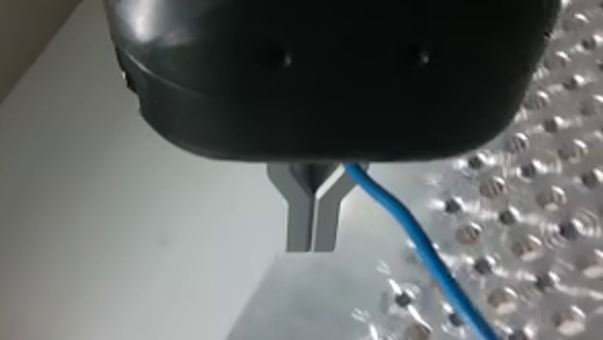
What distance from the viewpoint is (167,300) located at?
123.5 cm

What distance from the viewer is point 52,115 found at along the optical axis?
1949mm

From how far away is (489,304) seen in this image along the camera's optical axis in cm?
20.2

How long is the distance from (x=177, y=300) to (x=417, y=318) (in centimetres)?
107.4

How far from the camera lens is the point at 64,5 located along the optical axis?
7.632 feet

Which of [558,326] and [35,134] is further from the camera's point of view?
[35,134]

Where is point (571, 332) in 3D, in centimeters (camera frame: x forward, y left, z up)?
(18.5, -7.9, -4.8)

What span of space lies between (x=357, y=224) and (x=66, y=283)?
133.3 cm

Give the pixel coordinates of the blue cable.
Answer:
[446, 279]

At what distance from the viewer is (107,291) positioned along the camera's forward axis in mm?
1339

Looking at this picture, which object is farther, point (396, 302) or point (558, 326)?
point (396, 302)

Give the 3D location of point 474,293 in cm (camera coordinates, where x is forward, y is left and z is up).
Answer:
(20.6, -5.7, -4.1)

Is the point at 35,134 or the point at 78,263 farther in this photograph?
the point at 35,134

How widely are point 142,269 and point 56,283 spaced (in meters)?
0.270

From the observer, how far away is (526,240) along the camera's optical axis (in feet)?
0.688

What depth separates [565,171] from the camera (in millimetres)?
219

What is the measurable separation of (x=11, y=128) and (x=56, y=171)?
0.429 meters

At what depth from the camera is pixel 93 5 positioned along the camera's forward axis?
230.6cm
